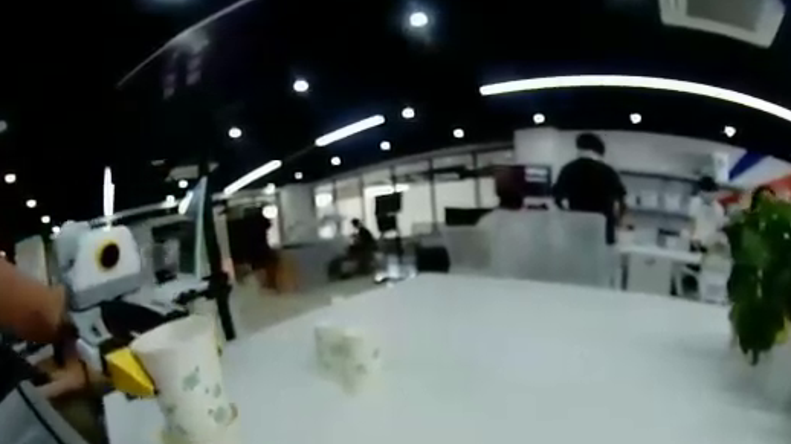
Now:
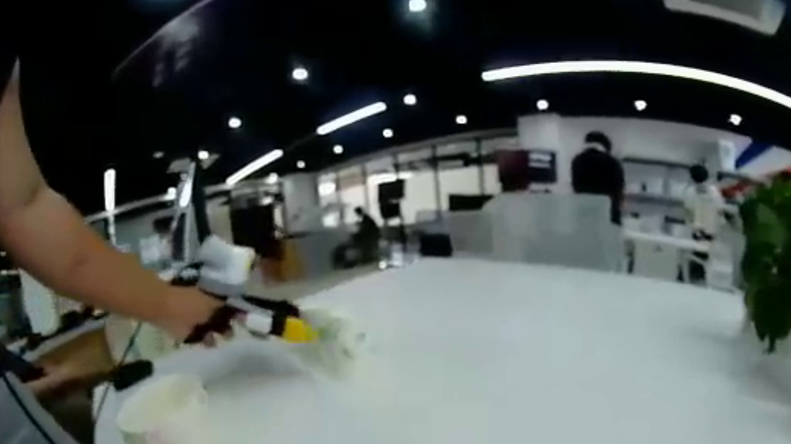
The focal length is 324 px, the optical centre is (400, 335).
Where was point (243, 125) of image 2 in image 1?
[243, 136]
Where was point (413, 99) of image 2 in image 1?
[411, 113]
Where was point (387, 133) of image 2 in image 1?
[384, 146]
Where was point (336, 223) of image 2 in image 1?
[333, 235]
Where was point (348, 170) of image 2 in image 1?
[346, 181]
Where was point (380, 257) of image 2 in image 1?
[376, 269]
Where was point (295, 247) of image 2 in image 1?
[291, 258]
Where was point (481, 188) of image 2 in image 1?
[477, 201]
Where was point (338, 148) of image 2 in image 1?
[335, 160]
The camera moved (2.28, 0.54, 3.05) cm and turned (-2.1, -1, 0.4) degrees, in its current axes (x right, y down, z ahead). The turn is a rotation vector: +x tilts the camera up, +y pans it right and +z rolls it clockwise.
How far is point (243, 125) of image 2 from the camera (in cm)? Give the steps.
Same point in image 1: (243, 136)
Lens distortion: too large to triangulate
Depth ≈ 363.3 cm
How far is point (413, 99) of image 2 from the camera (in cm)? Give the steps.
Same point in image 1: (411, 113)
Lens distortion: too large to triangulate
Depth ≈ 340.2 cm
